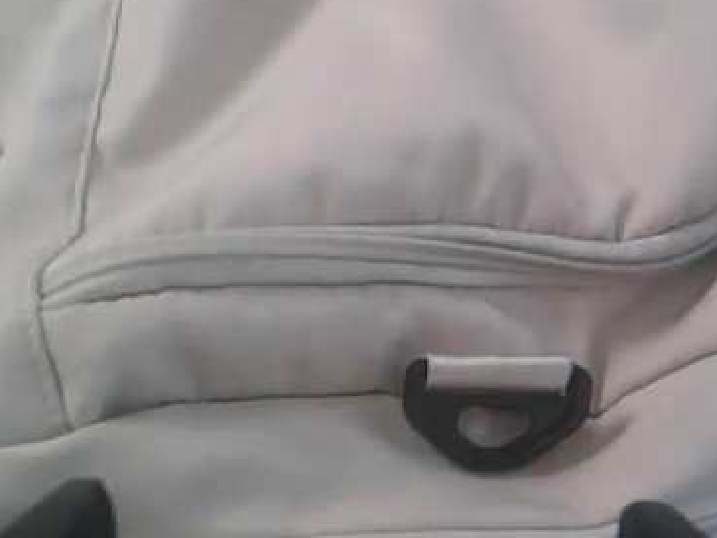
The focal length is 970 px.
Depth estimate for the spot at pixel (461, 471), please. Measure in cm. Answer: 26.1 centimetres
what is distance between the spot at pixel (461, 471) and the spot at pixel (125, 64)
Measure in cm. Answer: 16.0 centimetres
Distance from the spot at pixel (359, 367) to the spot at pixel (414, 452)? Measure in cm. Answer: 2.8 centimetres
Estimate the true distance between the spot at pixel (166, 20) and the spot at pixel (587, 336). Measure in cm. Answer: 16.1 centimetres
